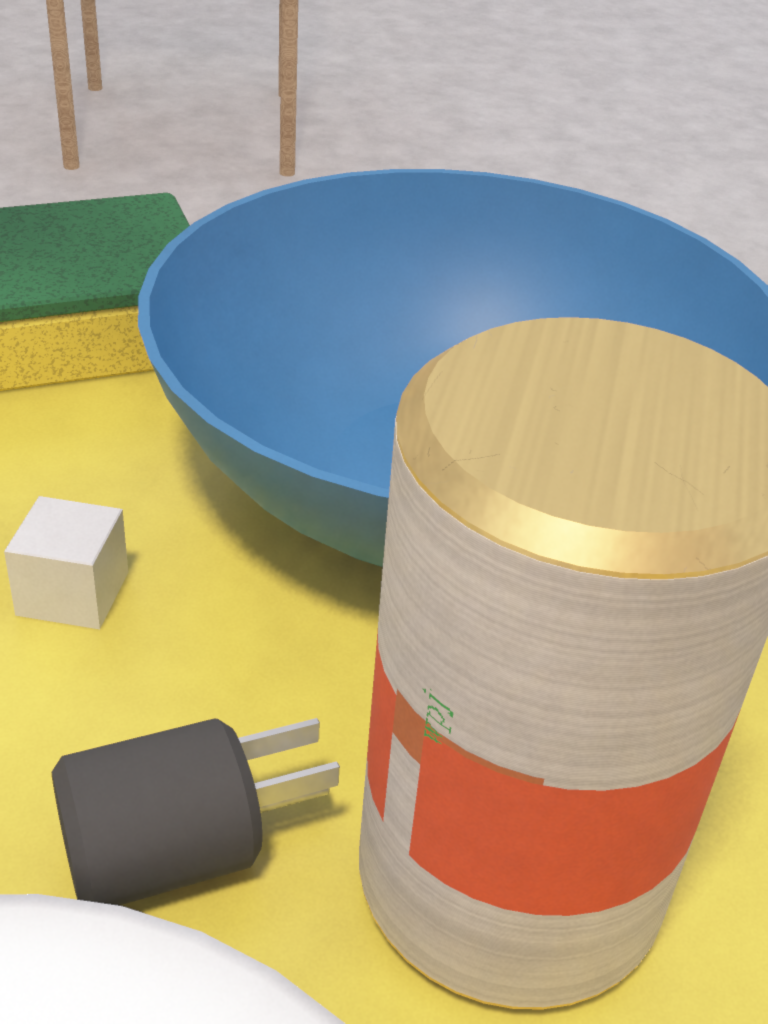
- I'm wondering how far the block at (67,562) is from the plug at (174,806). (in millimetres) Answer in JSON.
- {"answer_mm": 85}
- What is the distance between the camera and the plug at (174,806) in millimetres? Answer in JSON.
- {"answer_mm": 241}
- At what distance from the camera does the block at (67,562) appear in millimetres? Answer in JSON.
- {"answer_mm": 302}
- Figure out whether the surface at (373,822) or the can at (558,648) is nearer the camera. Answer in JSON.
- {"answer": "can at (558,648)"}
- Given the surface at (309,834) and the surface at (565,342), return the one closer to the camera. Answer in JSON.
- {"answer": "surface at (565,342)"}
